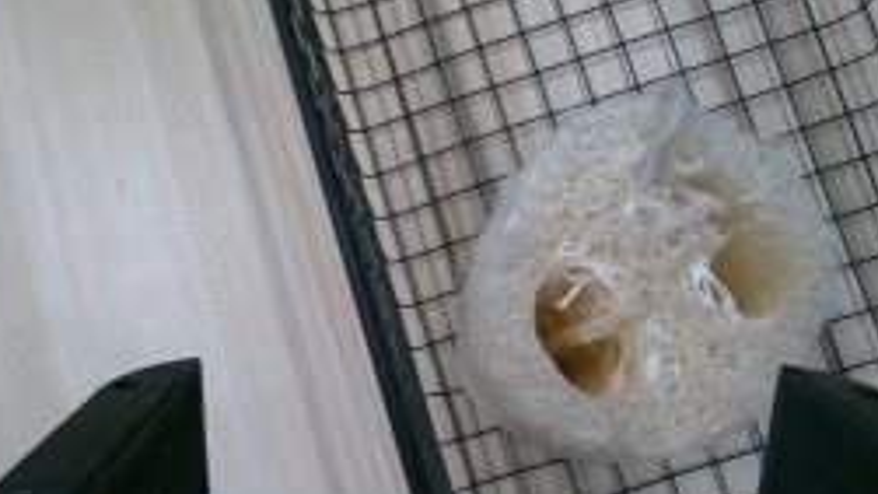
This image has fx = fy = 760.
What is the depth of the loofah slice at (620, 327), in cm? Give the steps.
Real span: about 6.3 cm
Opposite edges: (548, 450), (738, 131)
Span in the image = sqrt((738 - 548)^2 + (450 - 131)^2) = 371 px
Depth = focal length * real span / span in the image = 760 * 6.3 / 371 = 12.9 cm
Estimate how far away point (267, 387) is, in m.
0.22
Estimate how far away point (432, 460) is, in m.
0.14
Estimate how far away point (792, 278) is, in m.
0.13
